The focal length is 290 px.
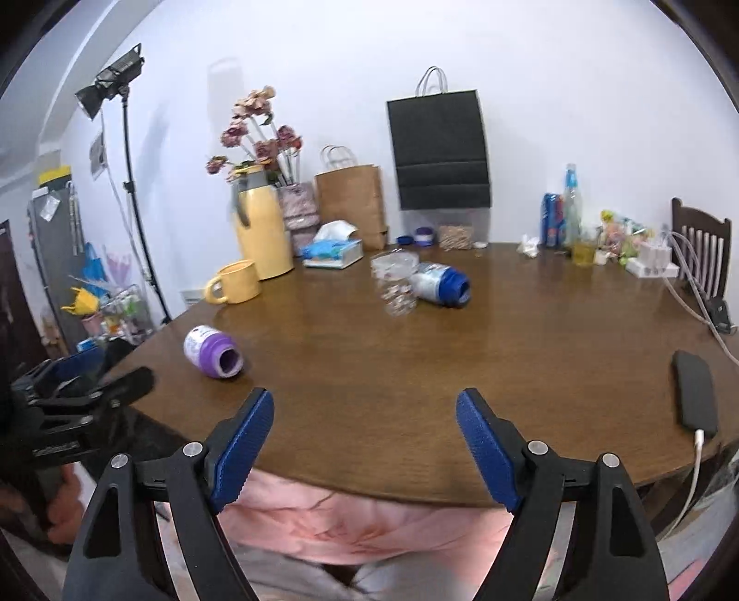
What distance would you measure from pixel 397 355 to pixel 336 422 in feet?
0.417

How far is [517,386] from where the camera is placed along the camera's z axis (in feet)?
0.888

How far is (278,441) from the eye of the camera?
0.825ft

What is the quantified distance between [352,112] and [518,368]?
84.4cm

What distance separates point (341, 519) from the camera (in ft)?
0.715

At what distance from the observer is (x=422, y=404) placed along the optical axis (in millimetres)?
277

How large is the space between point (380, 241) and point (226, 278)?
46.1cm

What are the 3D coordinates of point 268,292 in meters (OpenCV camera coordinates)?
(-0.226, -0.050, 0.640)

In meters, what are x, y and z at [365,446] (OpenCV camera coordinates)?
(0.000, 0.121, 0.239)

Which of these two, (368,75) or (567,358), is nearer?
(567,358)

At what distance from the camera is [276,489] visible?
0.770 feet

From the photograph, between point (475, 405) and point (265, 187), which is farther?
point (265, 187)

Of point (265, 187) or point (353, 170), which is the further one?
point (353, 170)

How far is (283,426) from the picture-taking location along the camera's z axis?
0.271 meters

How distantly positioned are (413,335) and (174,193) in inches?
52.49

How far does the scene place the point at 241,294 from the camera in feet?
1.963

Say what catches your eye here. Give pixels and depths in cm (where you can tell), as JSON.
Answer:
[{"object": "glass", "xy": [396, 283]}, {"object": "cup", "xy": [240, 282], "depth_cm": 58.8}, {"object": "phone", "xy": [695, 393]}]

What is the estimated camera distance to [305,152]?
829 millimetres
